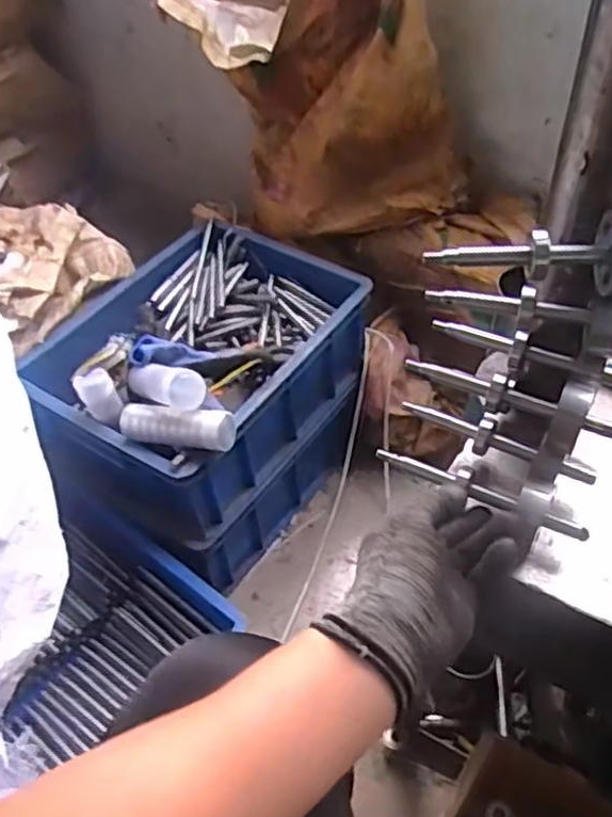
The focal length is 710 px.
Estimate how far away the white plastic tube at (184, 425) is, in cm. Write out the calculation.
Edges: (118, 423), (236, 433)
Physical size ≈ 12.9 cm
Apparent size = sqrt((236 - 118)^2 + (433 - 423)^2) = 118 px
Depth = focal length * physical size / apparent size = 710 * 12.9 / 118 = 77.6 cm
